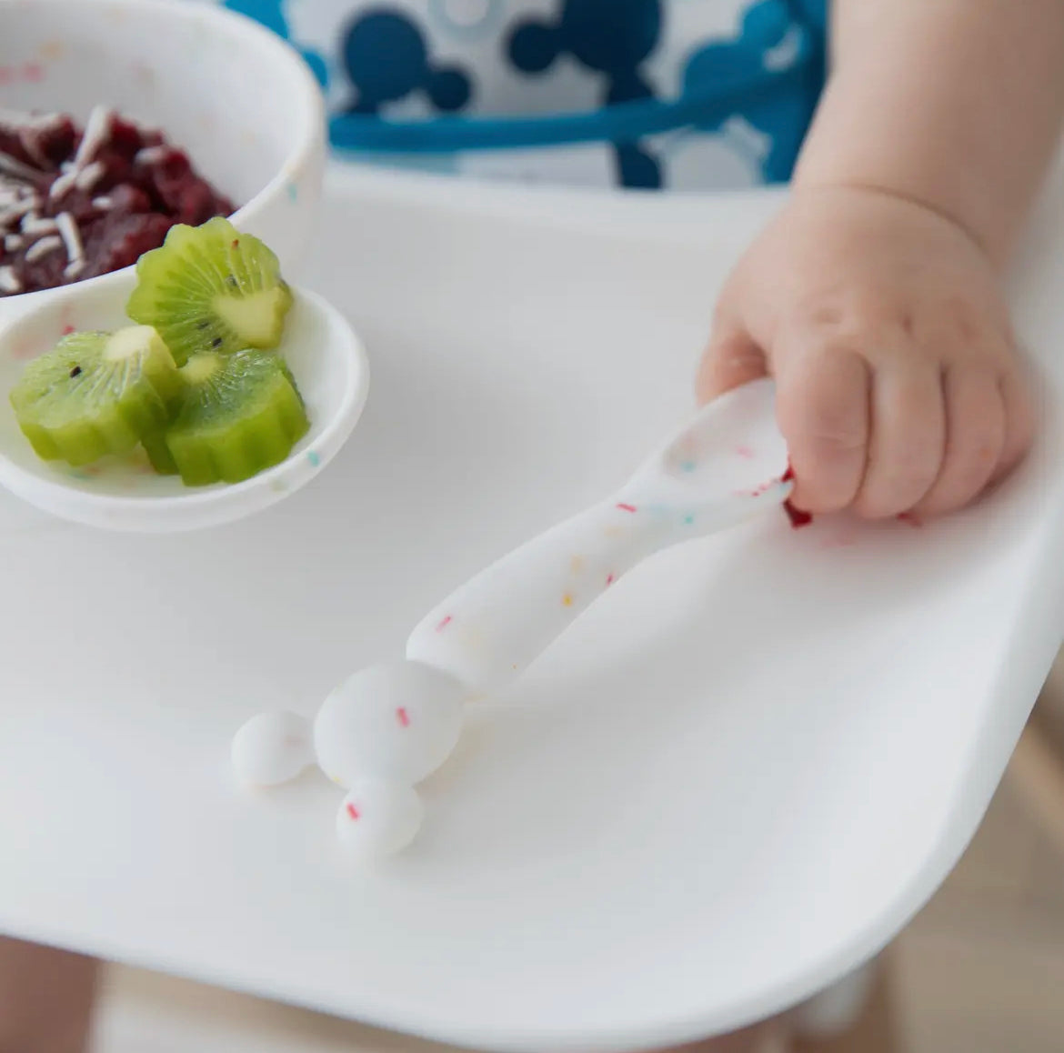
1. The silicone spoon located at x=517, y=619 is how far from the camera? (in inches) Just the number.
15.2
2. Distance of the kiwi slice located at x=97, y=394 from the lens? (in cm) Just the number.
38.9
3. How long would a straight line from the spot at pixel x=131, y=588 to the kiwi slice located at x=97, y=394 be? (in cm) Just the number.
5.3
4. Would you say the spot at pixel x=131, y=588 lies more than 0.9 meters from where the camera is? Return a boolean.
False
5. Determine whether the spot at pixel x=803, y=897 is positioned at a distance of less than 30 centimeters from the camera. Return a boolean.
False
